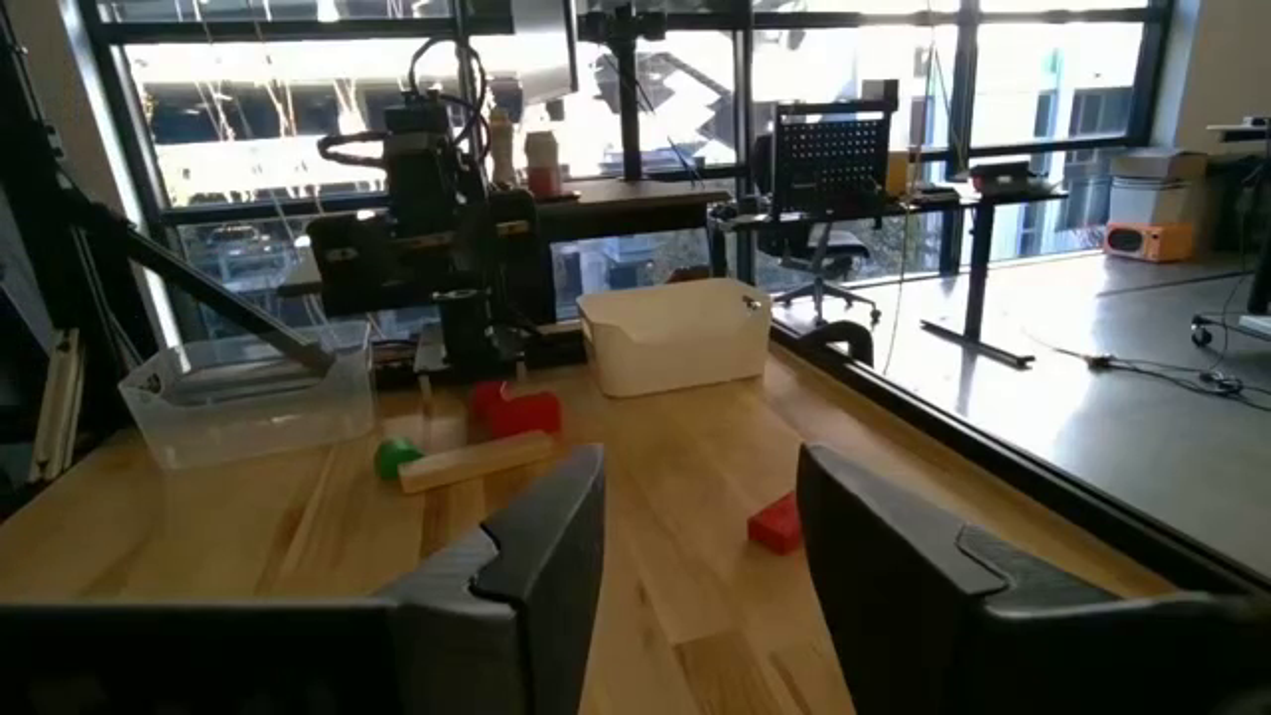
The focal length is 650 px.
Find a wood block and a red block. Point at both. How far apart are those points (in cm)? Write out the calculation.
Wood block: pixel (465, 463), depth ≈ 51.9 cm
Red block: pixel (775, 527), depth ≈ 40.8 cm
Gap in the image plane ≈ 22.9 cm
Depth gap = 51.9 − 40.8 = 11.1 cm
Distance = √(gap in the image plane² + depth gap²) = √(22.9² + 11.1²) = 25.4 cm
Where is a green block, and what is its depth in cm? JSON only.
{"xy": [400, 453], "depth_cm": 53.1}
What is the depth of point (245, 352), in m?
0.663
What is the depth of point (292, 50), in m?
2.871
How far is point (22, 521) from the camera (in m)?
0.488
